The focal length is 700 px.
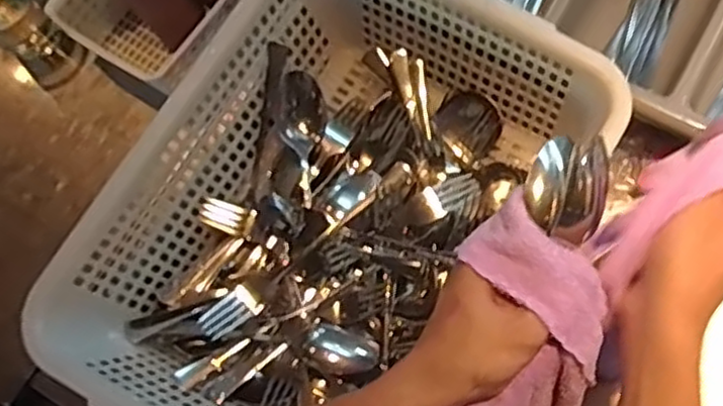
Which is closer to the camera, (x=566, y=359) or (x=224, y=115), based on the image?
(x=566, y=359)

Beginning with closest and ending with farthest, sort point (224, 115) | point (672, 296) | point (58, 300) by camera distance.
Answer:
point (672, 296)
point (58, 300)
point (224, 115)

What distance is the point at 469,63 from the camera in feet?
1.94

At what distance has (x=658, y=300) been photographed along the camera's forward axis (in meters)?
0.38

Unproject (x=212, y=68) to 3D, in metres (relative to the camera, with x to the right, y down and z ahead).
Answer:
(-0.107, -0.100, 0.572)

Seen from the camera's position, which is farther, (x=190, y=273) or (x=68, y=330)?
(x=190, y=273)

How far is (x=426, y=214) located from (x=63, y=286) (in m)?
0.27

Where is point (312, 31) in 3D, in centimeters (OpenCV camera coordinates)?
(-3.7, -14.4, 63.4)

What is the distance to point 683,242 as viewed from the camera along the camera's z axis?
0.38 meters

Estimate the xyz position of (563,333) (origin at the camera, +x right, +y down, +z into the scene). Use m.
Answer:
(0.112, 0.073, 0.373)

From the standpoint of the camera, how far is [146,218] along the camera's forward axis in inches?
22.66

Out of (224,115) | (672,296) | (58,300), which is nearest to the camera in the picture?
(672,296)

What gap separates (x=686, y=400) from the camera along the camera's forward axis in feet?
1.19

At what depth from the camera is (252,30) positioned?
585 millimetres

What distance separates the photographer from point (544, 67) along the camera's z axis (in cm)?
54.3

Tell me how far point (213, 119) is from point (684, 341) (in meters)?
0.40

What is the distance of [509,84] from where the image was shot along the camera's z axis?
1.902 ft

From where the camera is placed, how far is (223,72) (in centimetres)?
58.5

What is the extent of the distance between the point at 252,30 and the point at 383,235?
0.618 feet

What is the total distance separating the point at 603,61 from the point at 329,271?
0.27 m

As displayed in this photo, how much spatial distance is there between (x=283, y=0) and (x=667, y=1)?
0.34m

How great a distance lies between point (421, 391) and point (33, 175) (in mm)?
491

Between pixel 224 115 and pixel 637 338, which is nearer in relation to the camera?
pixel 637 338
